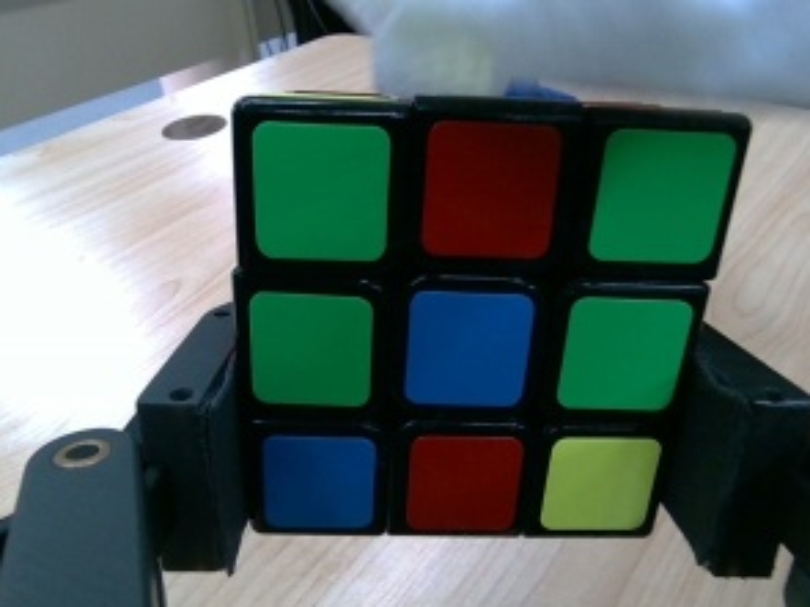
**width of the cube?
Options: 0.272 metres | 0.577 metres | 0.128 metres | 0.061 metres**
0.061 metres

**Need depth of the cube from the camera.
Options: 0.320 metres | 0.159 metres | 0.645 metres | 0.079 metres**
0.079 metres

